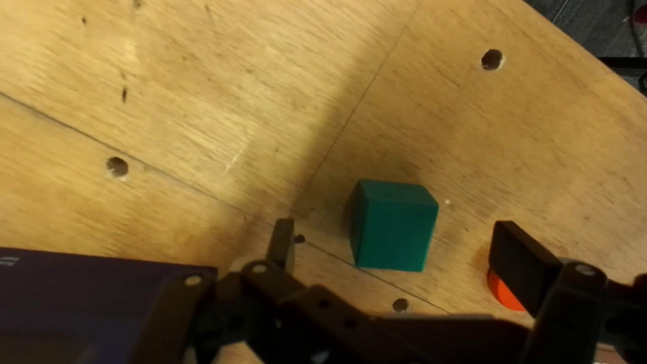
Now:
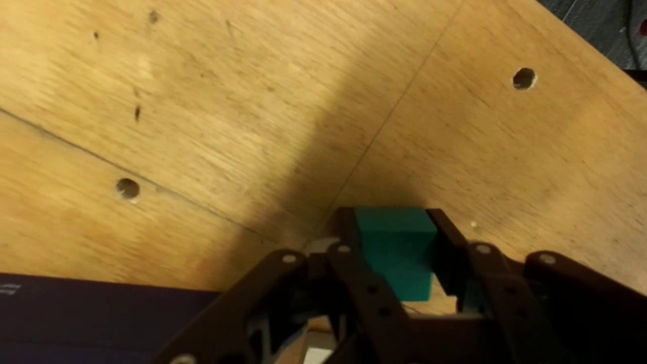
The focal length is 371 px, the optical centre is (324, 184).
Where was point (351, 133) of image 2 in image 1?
[327, 113]
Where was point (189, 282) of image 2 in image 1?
[177, 257]
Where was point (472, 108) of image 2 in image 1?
[443, 89]
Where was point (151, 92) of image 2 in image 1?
[137, 75]
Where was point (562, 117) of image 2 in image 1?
[530, 96]
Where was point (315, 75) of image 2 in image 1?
[291, 57]
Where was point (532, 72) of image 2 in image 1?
[499, 53]
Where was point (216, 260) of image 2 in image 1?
[202, 235]
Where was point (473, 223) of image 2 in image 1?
[447, 201]
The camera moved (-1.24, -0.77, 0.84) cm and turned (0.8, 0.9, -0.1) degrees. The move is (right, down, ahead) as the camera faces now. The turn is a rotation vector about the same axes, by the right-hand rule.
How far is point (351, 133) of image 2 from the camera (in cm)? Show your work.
Match in image 1: (327, 113)
Lens distortion: small
Corrected for the turn = (327, 113) rotated by (-0.8, -0.9, 0.1) degrees = (321, 118)
Parallax in x = 321 - 351 = -30 px
Pixels from centre = 321 - 324 = -3 px
Depth = (focal length * move right - pixels from centre * move ahead) / parallax = (371 * (-1.24) - (-3) * 0.84) / (-30) = (-460.04 - (-2.52)) / (-30) = -457.52 / (-30) = 15.3 cm
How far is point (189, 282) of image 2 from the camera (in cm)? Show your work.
Match in image 1: (177, 257)
Lens distortion: small
Corrected for the turn = (177, 257) rotated by (-0.8, -0.9, 0.1) degrees = (170, 263)
Parallax in x = 170 - 189 = -19 px
Pixels from centre = 170 - 324 = -154 px
Depth = (focal length * move right - pixels from centre * move ahead) / parallax = (371 * (-1.24) - (-154) * 0.84) / (-19) = (-460.04 - (-129.36)) / (-19) = -330.68 / (-19) = 17.4 cm
